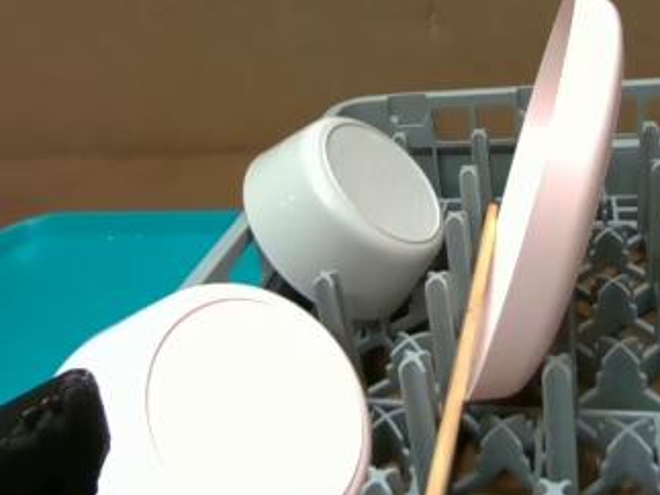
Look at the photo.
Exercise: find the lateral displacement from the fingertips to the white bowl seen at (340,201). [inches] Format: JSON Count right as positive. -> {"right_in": -1.6}
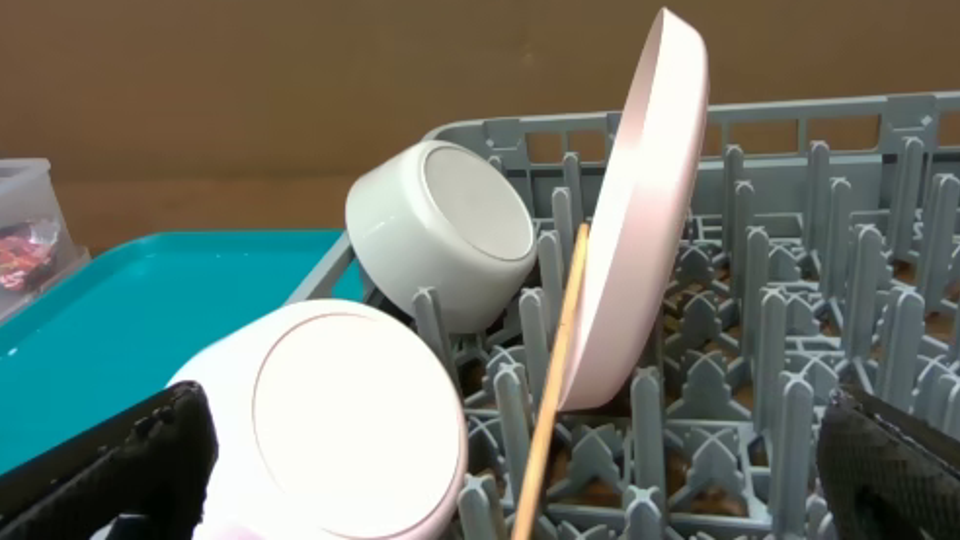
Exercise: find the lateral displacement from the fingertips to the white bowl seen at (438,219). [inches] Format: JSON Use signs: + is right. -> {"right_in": -1.6}
